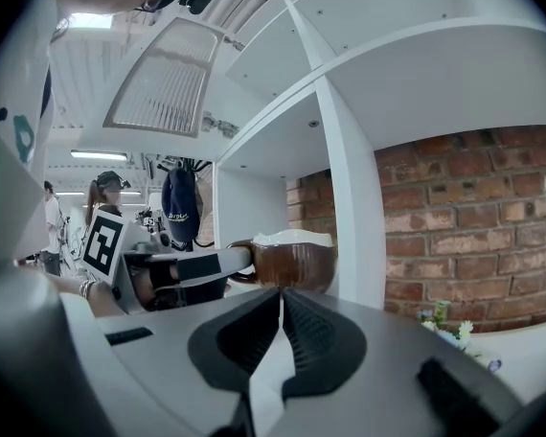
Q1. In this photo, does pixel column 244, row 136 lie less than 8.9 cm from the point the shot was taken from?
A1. no

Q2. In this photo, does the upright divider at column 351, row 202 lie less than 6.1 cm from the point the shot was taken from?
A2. no

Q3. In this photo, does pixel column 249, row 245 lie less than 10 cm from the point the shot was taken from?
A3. no

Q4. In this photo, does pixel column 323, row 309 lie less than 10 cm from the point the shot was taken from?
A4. yes

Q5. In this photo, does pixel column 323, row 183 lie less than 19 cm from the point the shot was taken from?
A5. no

